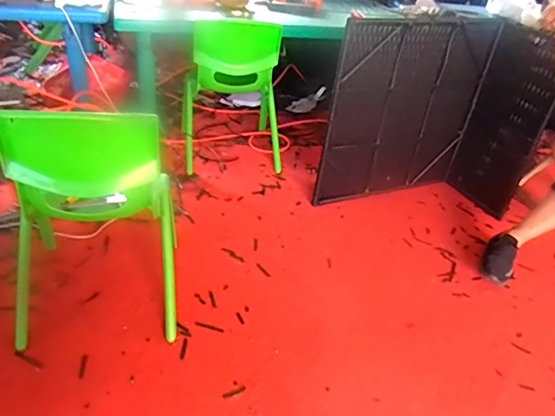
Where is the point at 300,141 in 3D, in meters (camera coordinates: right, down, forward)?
(0.101, -0.296, 2.151)

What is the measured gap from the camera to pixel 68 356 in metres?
1.044

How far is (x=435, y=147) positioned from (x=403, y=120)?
0.708 feet

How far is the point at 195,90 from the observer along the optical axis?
176.9 centimetres

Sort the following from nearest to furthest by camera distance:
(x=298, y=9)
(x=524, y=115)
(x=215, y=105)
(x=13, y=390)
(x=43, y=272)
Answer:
(x=13, y=390)
(x=43, y=272)
(x=524, y=115)
(x=298, y=9)
(x=215, y=105)

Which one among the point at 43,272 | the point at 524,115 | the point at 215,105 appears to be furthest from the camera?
the point at 215,105

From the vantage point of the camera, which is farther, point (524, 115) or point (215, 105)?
point (215, 105)

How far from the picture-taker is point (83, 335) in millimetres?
1098

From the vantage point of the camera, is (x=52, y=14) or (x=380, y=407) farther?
(x=52, y=14)

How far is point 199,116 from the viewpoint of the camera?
2168 mm

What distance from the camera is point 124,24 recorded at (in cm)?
160.1

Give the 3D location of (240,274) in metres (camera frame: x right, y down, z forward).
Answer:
(-0.101, 0.183, 1.340)

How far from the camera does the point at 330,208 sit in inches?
66.49

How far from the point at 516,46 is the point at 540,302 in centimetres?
81.9

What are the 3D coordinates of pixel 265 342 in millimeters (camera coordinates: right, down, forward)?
(-29, 322, 1159)

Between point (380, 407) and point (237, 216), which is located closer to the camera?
point (380, 407)

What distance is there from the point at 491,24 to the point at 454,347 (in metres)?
1.041

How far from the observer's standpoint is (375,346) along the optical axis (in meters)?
1.185

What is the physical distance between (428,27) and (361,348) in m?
0.967

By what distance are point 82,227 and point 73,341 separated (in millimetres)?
435

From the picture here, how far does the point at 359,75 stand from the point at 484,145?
1.950ft

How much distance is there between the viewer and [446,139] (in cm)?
178.5

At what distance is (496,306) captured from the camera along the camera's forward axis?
133.5cm
